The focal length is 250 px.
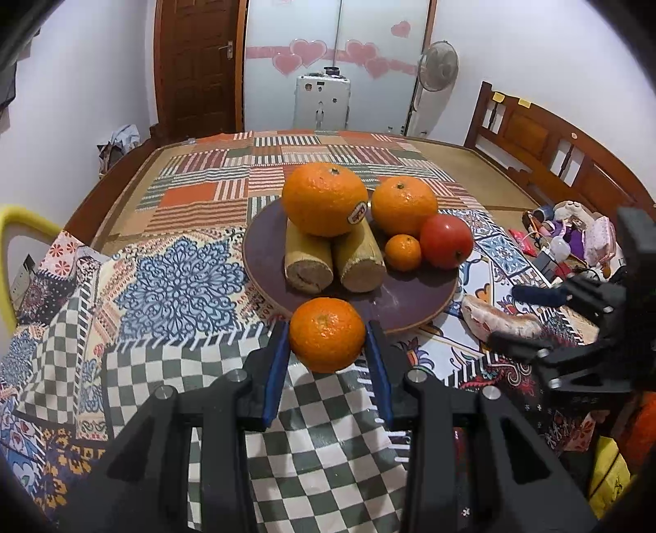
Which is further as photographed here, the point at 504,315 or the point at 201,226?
the point at 201,226

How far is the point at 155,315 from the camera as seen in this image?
0.172m

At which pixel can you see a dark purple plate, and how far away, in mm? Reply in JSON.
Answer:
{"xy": [414, 303], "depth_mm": 188}

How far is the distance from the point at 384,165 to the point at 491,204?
0.457 m

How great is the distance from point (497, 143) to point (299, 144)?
121.3 cm

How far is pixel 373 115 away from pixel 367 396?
7.401 feet

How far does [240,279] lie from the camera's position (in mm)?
212

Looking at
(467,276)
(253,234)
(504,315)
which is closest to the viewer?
(504,315)

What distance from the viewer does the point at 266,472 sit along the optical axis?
104mm

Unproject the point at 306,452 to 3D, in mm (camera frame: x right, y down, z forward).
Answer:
(-13, 108, 115)

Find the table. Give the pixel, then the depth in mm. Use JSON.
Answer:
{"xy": [176, 282], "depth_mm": 200}

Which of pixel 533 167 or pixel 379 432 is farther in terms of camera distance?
pixel 533 167

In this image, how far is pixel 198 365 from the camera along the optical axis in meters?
0.146

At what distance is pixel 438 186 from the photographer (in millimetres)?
832

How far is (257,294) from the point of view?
19.9 cm

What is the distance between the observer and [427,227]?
0.198 meters

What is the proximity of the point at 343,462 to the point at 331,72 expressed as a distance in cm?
193.4

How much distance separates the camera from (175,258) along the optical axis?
220 millimetres

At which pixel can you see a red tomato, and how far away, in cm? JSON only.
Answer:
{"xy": [446, 241], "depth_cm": 18.5}

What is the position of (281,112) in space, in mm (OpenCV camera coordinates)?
(-380, -1219, 1732)
